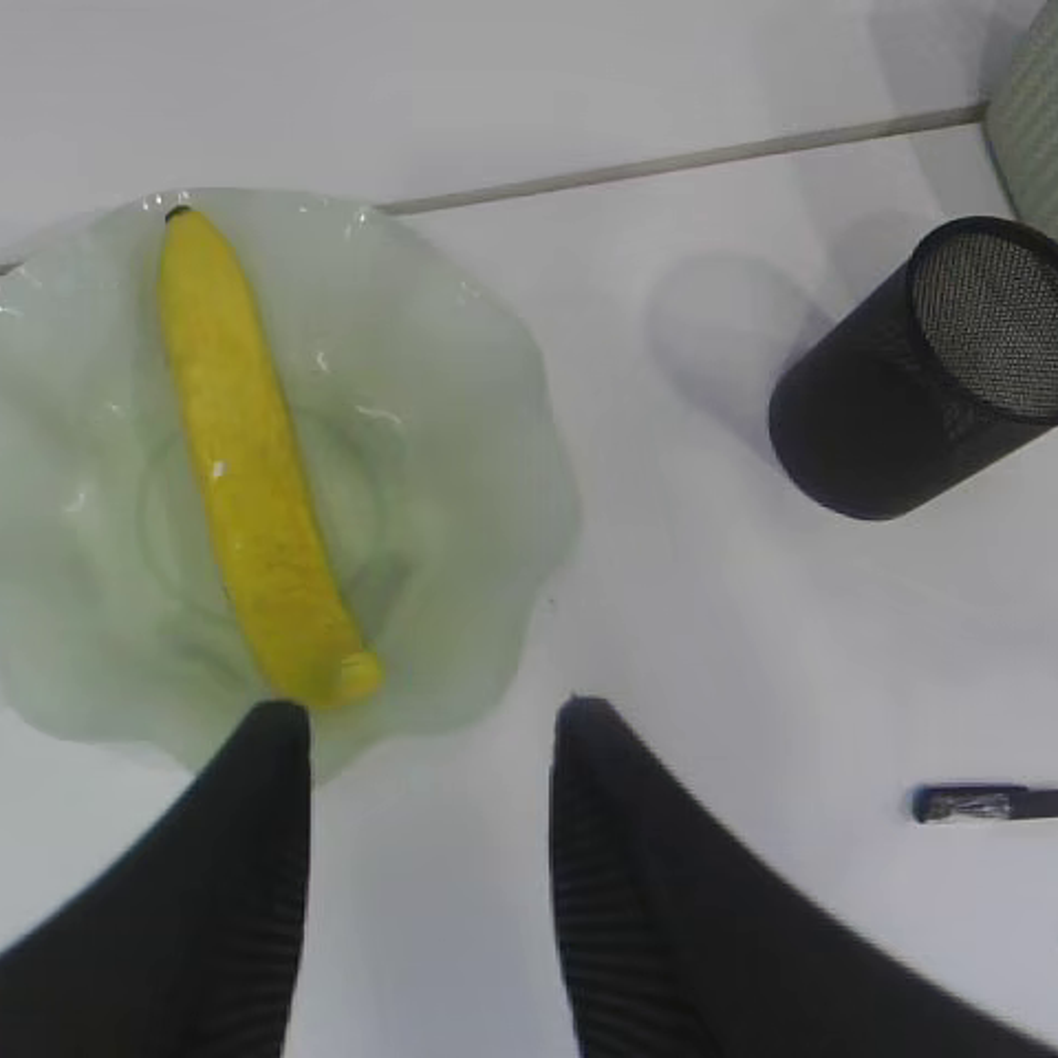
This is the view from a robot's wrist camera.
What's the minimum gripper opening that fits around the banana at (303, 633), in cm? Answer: Approximately 4cm.
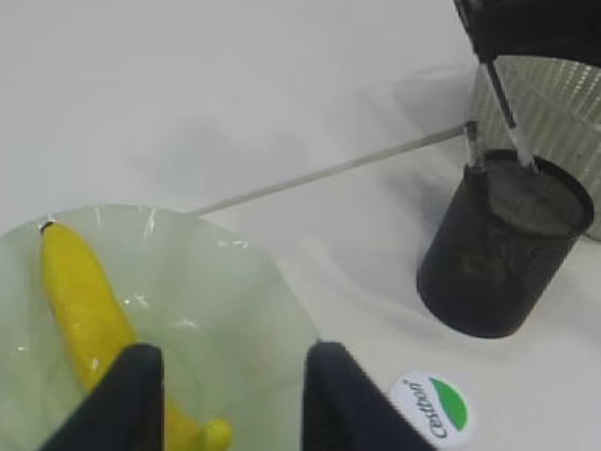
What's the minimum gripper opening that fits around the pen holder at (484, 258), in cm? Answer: Approximately 8cm.
